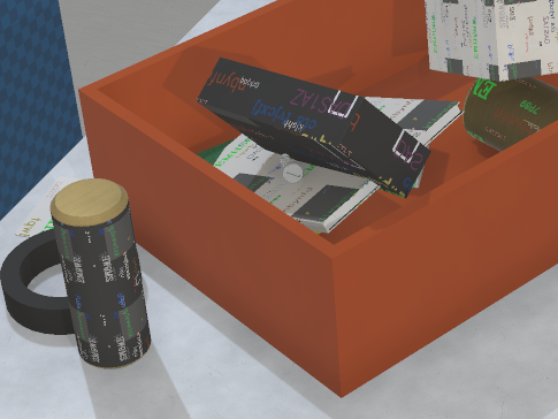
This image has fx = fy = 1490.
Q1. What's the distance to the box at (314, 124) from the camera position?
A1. Around 99.7 cm.

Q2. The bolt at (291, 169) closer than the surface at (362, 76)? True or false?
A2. True

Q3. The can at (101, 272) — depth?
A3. Close to 100.6 cm.

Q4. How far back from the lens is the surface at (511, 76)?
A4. Looks like 113.4 cm.

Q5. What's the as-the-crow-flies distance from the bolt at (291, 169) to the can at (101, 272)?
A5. 16.3 cm or so.

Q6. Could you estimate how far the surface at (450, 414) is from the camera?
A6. Depth: 99.9 cm.

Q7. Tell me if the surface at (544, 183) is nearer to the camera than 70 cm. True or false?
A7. False

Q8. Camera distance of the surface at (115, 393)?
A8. Approximately 104.0 cm.

